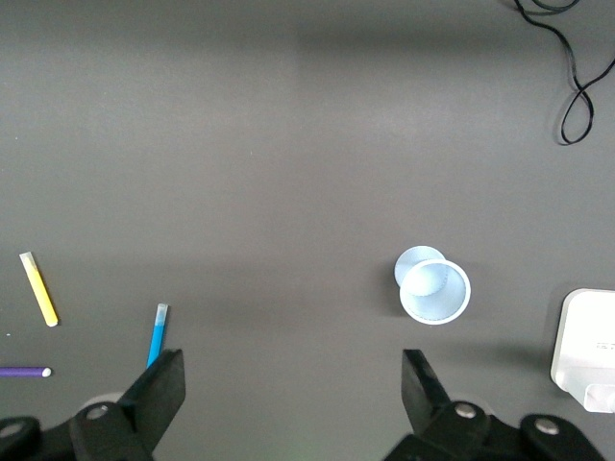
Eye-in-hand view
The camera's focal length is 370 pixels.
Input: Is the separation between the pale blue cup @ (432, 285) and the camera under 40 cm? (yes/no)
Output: no
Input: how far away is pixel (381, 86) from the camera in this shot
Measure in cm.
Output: About 53.5 cm from the camera.
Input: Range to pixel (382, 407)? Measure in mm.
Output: 627 mm.
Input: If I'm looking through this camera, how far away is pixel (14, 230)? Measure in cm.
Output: 61.3 cm.
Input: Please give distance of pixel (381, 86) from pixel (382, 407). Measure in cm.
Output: roughly 51.7 cm
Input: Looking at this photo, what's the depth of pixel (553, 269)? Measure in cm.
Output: Approximately 56.6 cm.
